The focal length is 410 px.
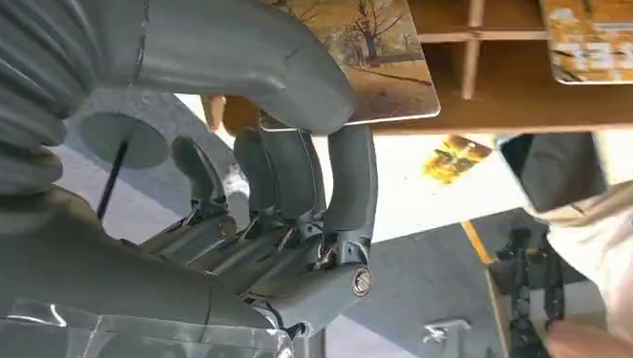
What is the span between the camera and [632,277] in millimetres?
600

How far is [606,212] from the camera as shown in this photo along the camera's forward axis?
2.187 ft

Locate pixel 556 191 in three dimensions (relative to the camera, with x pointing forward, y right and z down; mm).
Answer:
(414, 251, 13)

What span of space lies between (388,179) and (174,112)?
1134 mm

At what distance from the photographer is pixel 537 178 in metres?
0.40

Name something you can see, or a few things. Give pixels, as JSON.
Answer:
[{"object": "card", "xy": [361, 42]}]

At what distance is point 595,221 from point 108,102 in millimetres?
1374

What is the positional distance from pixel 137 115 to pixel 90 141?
231mm

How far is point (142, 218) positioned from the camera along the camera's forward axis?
192.0cm

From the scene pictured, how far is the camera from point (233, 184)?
5.427 feet

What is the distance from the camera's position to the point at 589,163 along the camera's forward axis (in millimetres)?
380

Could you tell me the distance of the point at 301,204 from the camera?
6.19 inches

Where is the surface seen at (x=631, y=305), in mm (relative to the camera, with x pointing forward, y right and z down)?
(591, 485, 195)

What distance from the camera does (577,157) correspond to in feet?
1.22

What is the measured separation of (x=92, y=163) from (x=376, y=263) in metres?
1.49
